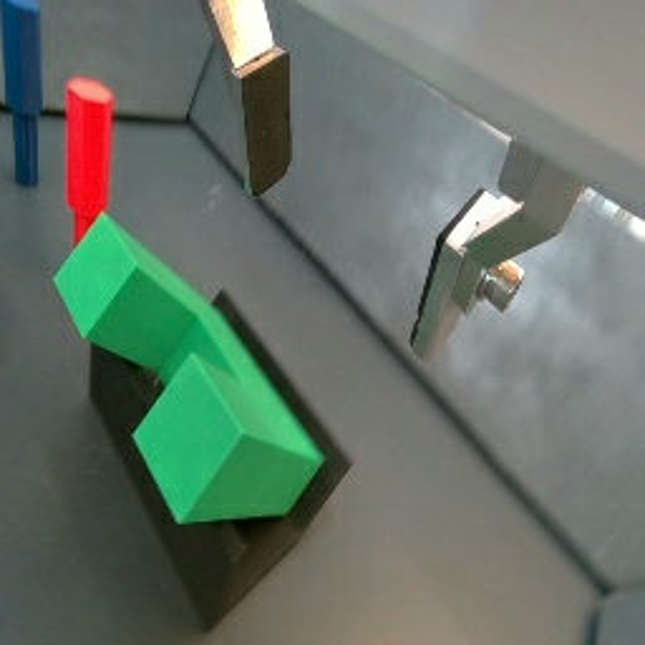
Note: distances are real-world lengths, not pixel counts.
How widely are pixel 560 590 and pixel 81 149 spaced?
0.367m

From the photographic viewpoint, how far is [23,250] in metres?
0.267

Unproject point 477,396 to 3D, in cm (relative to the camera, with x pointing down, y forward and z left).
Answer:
(4.5, 33.1, -13.7)

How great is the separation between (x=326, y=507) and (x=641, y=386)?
26.2 cm

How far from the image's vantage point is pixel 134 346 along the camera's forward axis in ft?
0.567

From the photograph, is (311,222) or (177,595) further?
(311,222)

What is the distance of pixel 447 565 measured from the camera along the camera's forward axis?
0.242 metres

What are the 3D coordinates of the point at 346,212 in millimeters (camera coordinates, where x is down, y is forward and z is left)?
(-87, 408, -33)

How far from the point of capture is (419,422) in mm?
317

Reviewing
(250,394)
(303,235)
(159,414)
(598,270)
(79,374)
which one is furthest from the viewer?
(303,235)

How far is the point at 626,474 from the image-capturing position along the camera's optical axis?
0.957ft

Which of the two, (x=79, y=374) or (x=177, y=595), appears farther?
(x=79, y=374)

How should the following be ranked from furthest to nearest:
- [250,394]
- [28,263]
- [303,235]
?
[303,235] > [28,263] > [250,394]

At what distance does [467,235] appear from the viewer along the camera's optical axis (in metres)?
0.102

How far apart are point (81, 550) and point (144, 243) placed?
0.200 metres

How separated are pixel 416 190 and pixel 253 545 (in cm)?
30.4

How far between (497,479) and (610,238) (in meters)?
0.190

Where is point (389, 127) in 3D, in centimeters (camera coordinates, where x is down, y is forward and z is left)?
(-16.0, 42.5, -8.0)

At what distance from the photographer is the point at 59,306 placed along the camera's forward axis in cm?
25.0

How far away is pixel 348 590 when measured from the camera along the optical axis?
0.208 meters

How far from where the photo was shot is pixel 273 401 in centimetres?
20.9

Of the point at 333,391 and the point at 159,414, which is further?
the point at 333,391

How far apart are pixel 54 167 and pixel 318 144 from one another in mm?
256
